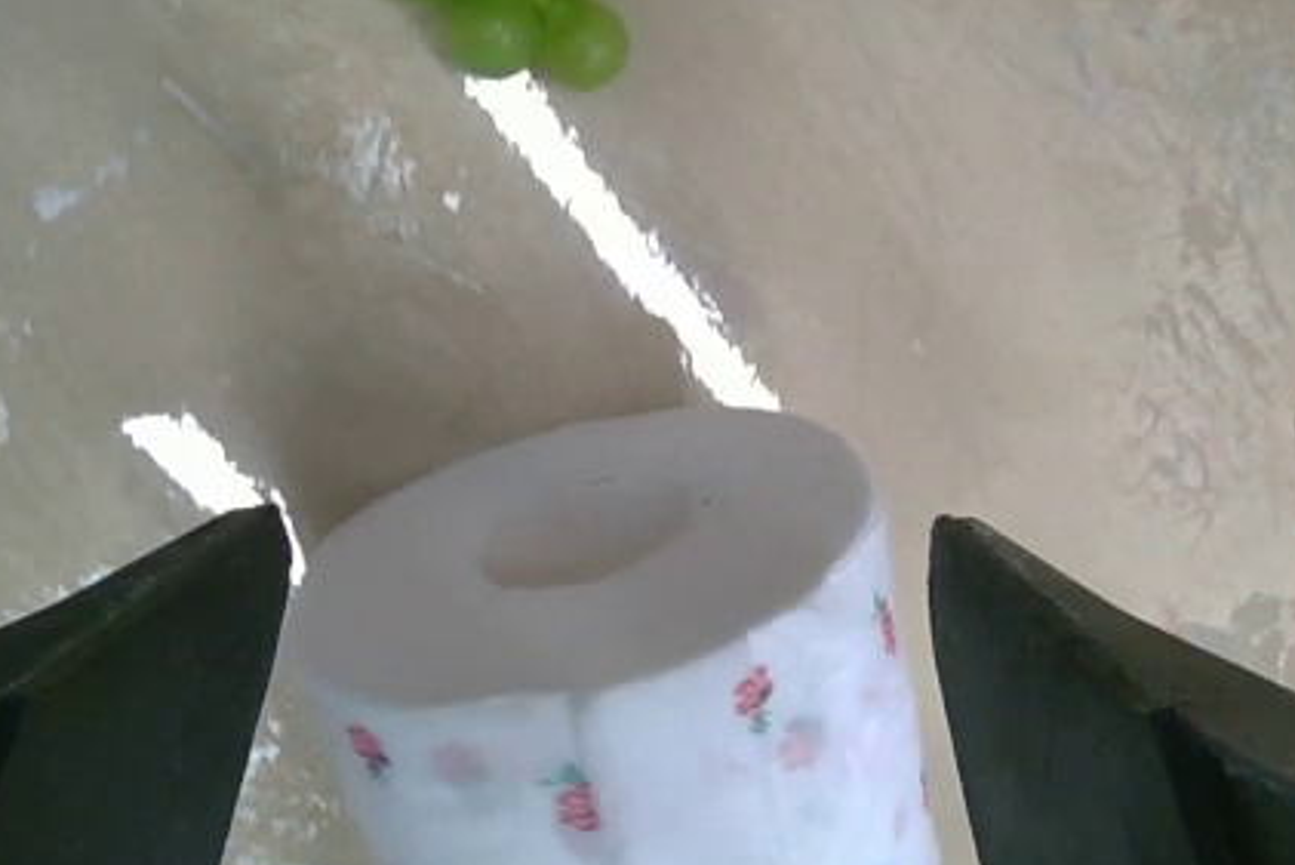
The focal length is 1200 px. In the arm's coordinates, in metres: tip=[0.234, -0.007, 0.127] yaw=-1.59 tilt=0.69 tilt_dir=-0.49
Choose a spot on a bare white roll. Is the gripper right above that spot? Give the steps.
Bare white roll: at (598, 660)
Where the gripper would land: (433, 339)
Gap right in the picture ≈ 0.005 m
Gap up in the picture ≈ -0.026 m
Picture right, in the arm's axes = (cos(yaw), sin(yaw)) = (cos(-1.59), sin(-1.59)) = (-0.019, -1.000)
Picture up, in the arm's axes = (-sin(yaw), cos(yaw)) = (1.000, -0.019)
Move = gap right · picture right + gap up · picture up = 0.005 · (-0.019, -1.000) + (-0.026) · (1.000, -0.019) = (-0.026, -0.005) m
Target = tip + move = (0.234, -0.007) + (-0.026, -0.005) = (0.208, -0.012) m
Length of the move = √((-0.026)² + (-0.005)²) = 0.026 m
Lined up (within 0.02 m)? 0.026 ≥ 0.02, so no
